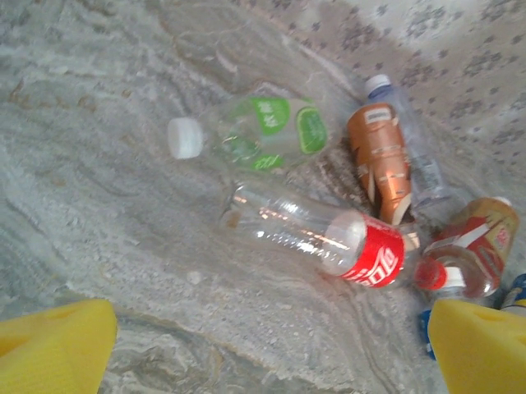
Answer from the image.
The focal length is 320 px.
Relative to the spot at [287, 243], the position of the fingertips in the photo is lower.
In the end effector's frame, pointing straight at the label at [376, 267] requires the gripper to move down.
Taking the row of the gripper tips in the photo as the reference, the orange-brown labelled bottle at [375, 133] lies above it.
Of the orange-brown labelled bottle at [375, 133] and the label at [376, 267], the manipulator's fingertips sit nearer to the label.
